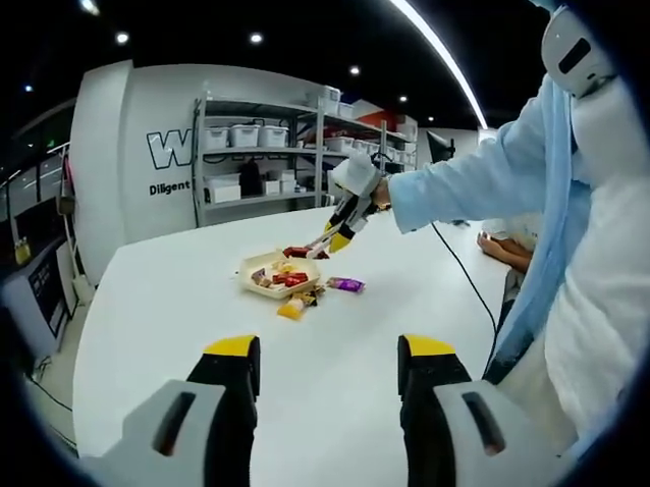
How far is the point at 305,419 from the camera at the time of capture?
0.200m

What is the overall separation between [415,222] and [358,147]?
3186 millimetres

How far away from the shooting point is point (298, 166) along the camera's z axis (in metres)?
3.083

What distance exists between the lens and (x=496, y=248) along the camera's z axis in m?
0.669

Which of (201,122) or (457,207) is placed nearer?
(457,207)

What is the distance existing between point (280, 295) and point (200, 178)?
188.2 centimetres

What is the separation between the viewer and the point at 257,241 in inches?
31.47

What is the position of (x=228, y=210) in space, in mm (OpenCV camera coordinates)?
(-1205, -412, 2486)

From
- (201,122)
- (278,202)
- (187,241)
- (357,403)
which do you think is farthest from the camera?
(278,202)

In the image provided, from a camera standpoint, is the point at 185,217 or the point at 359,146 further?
the point at 359,146

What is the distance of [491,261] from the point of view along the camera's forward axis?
0.653m

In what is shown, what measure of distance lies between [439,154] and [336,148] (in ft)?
5.228

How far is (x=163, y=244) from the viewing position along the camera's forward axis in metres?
0.750

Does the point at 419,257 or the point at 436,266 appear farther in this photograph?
the point at 419,257

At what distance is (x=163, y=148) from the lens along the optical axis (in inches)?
71.62

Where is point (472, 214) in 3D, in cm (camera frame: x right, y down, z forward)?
(28.3, -5.6, 34.2)

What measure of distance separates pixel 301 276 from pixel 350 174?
0.267 m

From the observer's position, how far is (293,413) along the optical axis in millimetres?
208

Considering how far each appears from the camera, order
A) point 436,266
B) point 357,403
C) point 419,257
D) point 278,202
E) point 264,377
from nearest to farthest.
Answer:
point 357,403 → point 264,377 → point 436,266 → point 419,257 → point 278,202

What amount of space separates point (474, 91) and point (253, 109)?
384.6 cm

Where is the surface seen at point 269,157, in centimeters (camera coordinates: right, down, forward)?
(-78.6, -121.0, 279.7)

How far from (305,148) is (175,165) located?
1668 mm

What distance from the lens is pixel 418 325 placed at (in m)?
0.372
